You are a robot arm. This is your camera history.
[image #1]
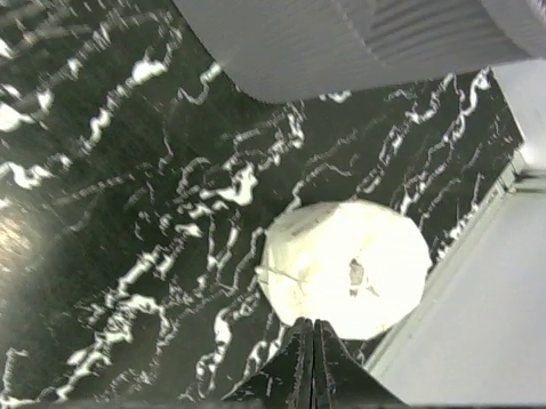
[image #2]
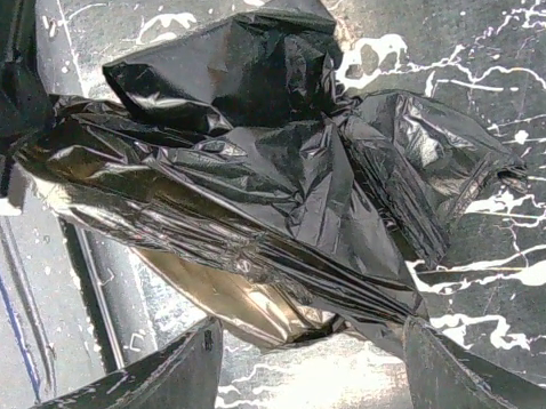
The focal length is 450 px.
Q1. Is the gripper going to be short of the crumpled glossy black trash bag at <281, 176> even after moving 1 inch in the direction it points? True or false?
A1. true

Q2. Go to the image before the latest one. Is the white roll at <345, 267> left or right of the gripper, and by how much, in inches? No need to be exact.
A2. 1 right

